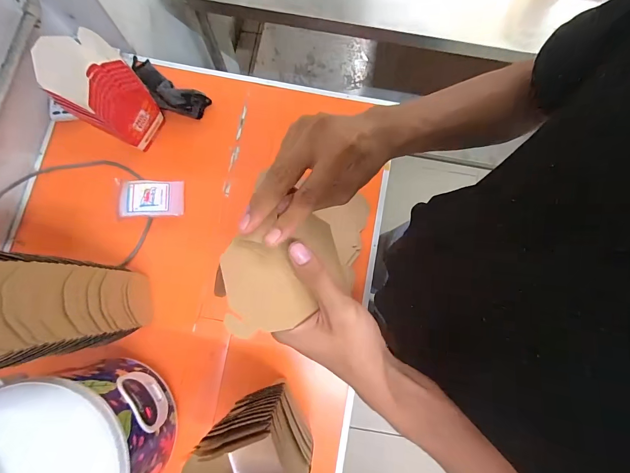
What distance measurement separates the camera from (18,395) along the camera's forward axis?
452 mm

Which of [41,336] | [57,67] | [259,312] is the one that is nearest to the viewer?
[259,312]

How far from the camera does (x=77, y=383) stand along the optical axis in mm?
449

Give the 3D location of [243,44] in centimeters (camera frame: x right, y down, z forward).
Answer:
(-31.5, -84.9, 142.9)

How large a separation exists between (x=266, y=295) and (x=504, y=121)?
1.119 ft

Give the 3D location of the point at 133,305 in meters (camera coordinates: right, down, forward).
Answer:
(-0.325, 0.124, 0.580)

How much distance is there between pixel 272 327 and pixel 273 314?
0.01m

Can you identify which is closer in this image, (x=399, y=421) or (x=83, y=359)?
(x=399, y=421)

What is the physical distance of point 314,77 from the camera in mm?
1491

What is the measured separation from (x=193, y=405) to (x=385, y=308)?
463 millimetres

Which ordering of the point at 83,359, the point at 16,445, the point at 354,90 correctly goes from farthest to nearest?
the point at 354,90 > the point at 83,359 > the point at 16,445

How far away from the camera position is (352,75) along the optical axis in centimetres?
148.3

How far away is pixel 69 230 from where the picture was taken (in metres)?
0.68

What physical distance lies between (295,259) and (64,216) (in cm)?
66.2

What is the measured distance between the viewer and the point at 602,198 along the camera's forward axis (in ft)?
1.22

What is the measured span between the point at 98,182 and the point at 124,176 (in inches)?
2.13

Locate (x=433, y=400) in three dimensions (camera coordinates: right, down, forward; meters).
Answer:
(0.108, 0.148, 0.293)

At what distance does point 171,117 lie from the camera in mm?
809

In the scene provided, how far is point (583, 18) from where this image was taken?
1.049 ft

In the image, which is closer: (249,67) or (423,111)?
(423,111)

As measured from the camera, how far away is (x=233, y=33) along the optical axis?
4.472 ft

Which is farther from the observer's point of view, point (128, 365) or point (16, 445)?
point (128, 365)

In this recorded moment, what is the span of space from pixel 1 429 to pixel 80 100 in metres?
0.51
